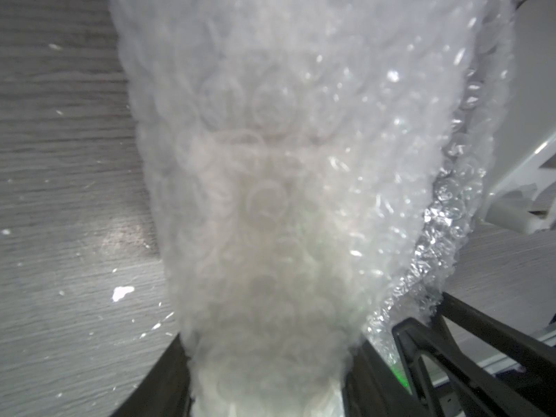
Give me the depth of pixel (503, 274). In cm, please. 23.2 centimeters.
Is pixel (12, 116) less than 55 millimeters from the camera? Nope.
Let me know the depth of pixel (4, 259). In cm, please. 8.3 centimeters.
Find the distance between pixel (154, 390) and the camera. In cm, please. 5.9 centimeters.
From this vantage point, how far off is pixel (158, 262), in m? 0.107 meters.
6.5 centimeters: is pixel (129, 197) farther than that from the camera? Yep.
